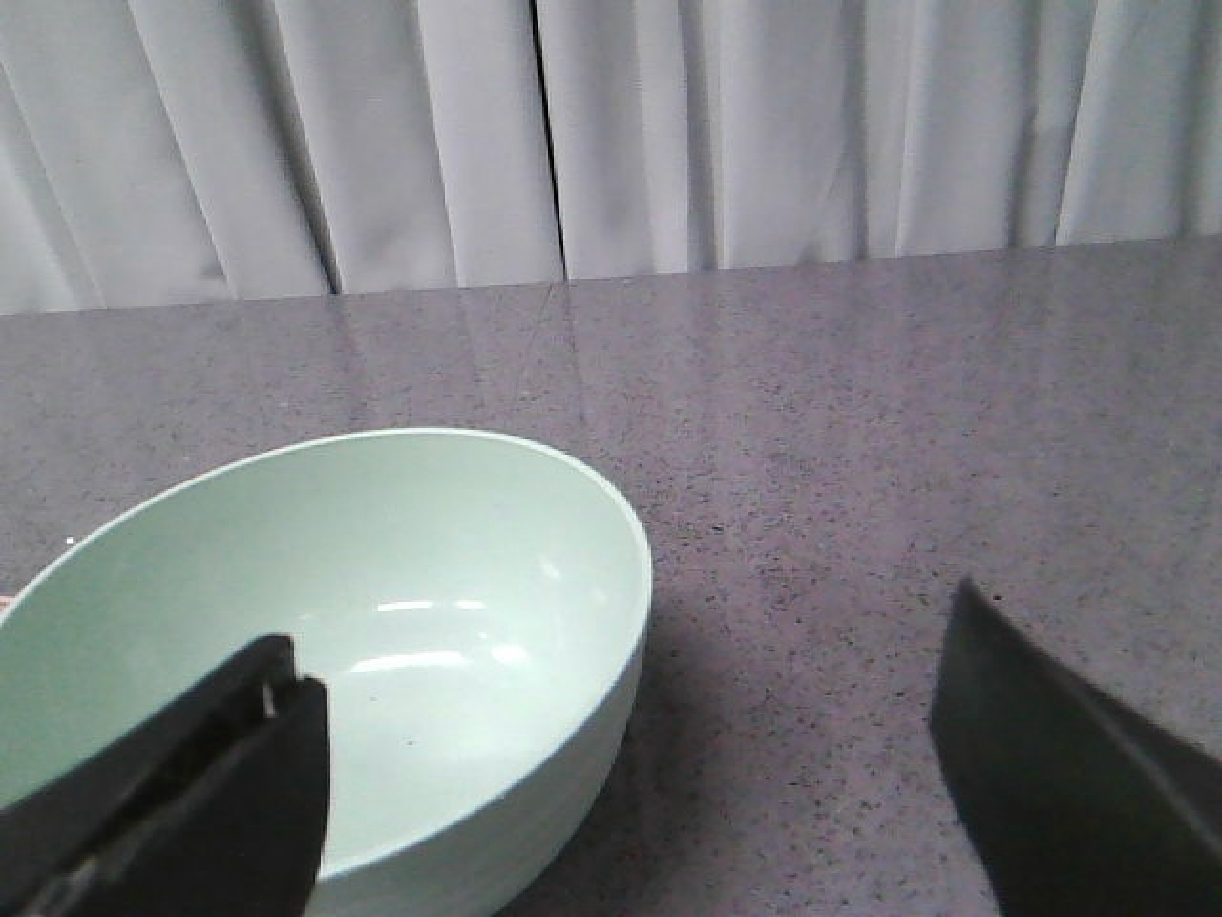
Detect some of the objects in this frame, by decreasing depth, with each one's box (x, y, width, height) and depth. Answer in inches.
1. gray curtain: [0, 0, 1222, 313], 29.1 in
2. light green bowl: [0, 428, 651, 489], 14.7 in

